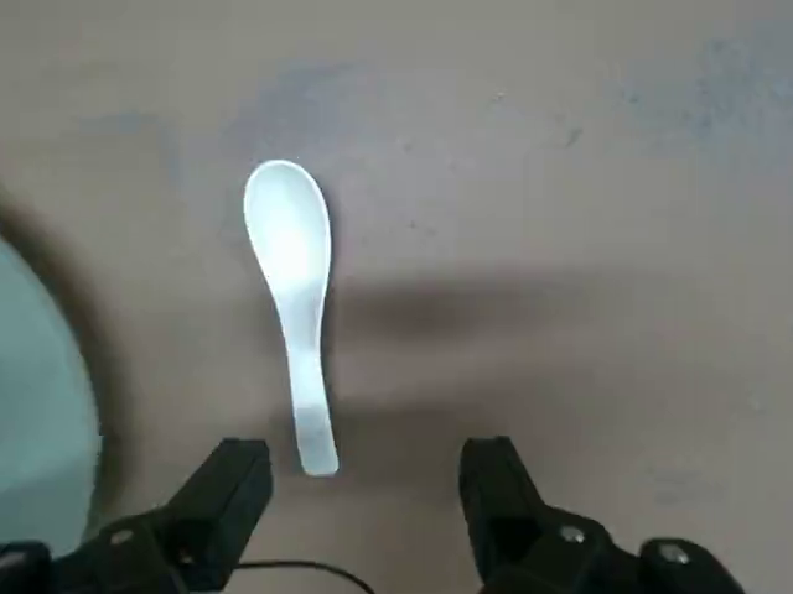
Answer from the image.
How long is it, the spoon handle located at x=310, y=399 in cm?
6.3 cm

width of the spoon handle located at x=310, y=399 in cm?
1.7 cm

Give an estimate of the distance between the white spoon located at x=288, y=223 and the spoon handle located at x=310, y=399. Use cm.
8.2 cm

